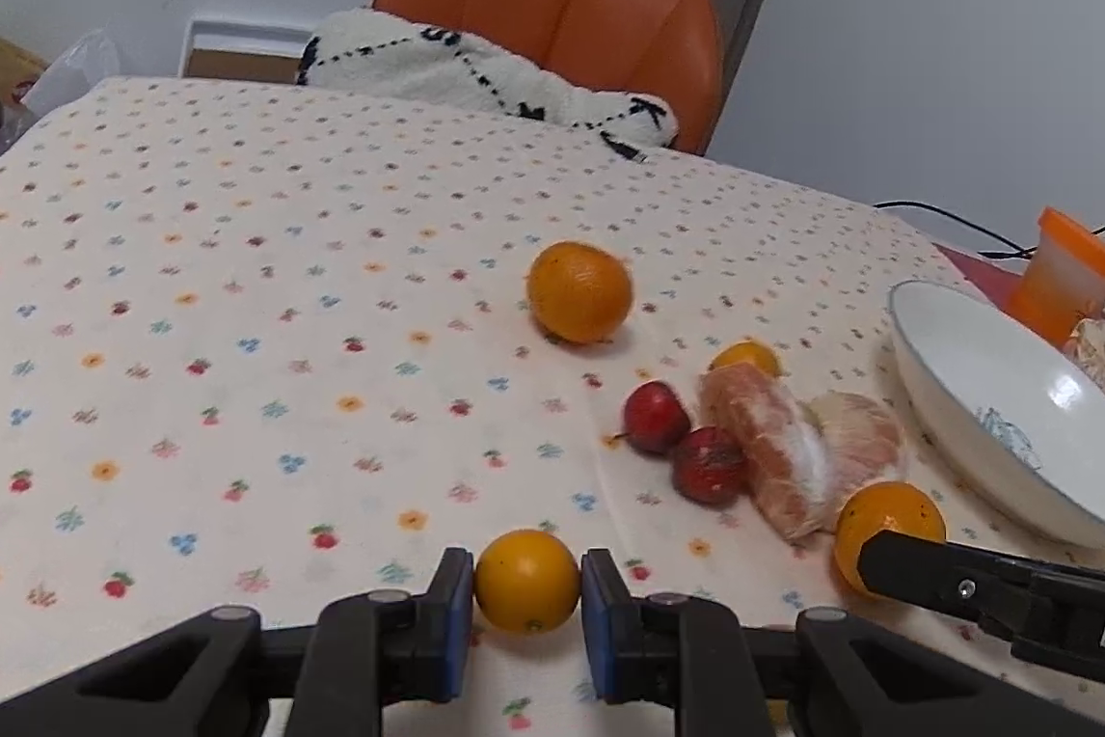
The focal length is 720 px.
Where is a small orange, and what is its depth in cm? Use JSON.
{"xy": [526, 583], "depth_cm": 14.7}
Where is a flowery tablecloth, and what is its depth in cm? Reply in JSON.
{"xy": [153, 332], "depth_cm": 22.2}
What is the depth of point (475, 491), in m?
0.210
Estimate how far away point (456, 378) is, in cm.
24.9
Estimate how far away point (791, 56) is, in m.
1.509
